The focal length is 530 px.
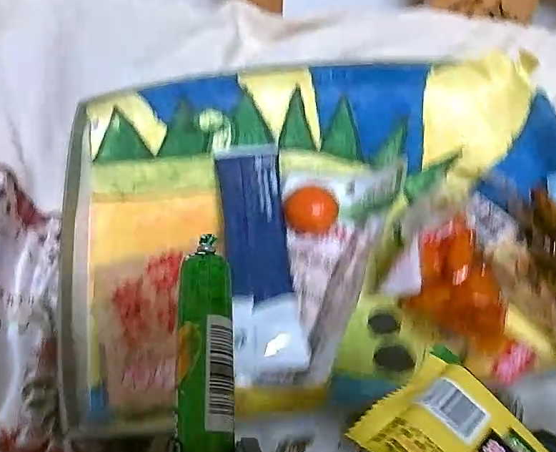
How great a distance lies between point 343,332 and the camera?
0.958 ft

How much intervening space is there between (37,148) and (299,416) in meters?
0.270

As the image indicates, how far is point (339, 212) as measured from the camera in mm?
335

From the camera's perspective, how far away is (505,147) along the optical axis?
1.293ft

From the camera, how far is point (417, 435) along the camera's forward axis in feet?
0.559

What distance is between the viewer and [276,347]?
0.898 feet

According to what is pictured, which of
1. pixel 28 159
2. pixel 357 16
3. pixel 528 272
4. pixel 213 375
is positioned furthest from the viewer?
pixel 357 16

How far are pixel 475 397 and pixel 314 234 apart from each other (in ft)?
0.542

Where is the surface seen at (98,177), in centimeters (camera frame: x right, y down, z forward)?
(-13.1, -3.9, 37.5)

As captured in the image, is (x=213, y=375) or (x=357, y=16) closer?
(x=213, y=375)

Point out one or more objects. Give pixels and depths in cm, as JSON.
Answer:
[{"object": "slim green stick-shaped packet", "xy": [205, 400], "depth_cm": 14.7}, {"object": "shallow metal tray", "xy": [76, 229], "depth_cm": 32.9}]

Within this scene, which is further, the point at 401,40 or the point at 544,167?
the point at 401,40

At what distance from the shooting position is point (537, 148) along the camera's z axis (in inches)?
14.82

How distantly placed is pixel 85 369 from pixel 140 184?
145 millimetres

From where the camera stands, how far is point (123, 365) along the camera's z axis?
0.911ft

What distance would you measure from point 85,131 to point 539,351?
34.9 centimetres

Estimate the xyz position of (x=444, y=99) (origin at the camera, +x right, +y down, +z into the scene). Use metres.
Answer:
(0.136, -0.106, 0.409)

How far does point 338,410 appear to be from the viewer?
0.284m
